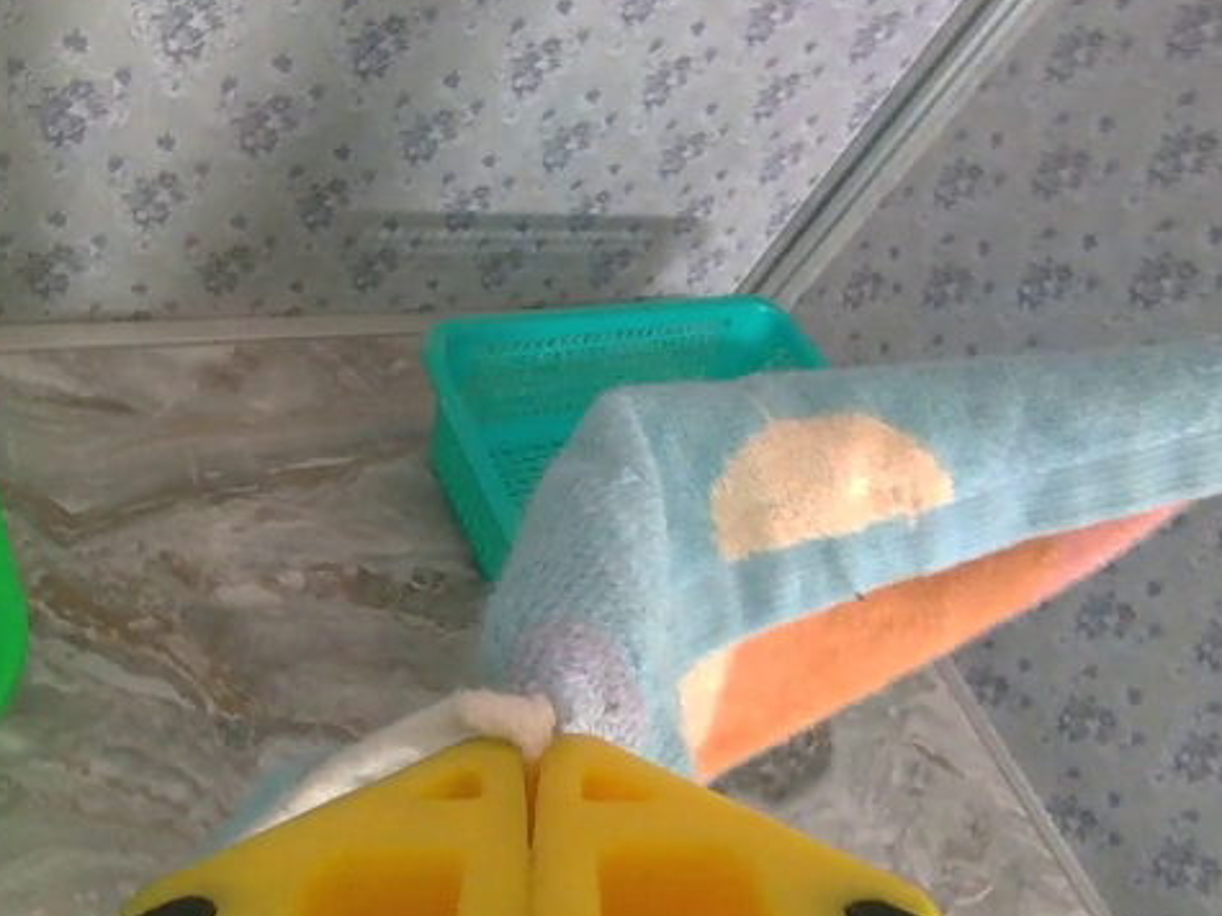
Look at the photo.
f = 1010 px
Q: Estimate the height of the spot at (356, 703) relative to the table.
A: 0.0 cm
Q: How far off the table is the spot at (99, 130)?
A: 15.1 cm
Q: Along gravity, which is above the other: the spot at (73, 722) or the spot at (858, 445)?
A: the spot at (858, 445)
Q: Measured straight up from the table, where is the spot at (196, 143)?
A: 14.6 cm
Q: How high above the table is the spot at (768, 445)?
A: 45.6 cm
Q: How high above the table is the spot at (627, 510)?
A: 46.1 cm
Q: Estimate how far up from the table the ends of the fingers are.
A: 47.3 cm
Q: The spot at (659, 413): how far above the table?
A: 45.4 cm
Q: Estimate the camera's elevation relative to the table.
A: 55.8 cm
